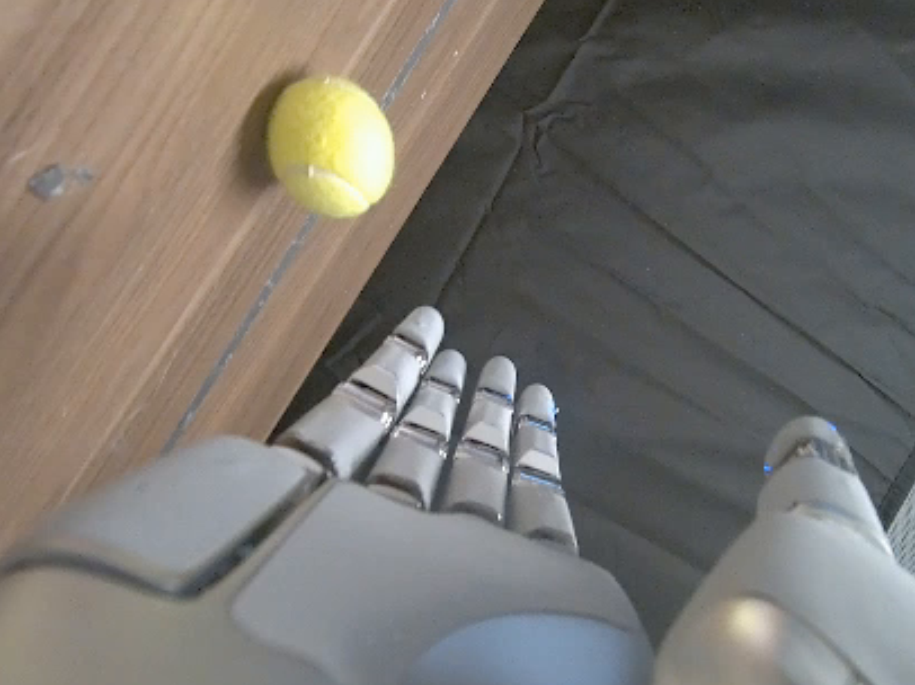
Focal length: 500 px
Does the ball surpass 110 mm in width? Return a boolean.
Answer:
False
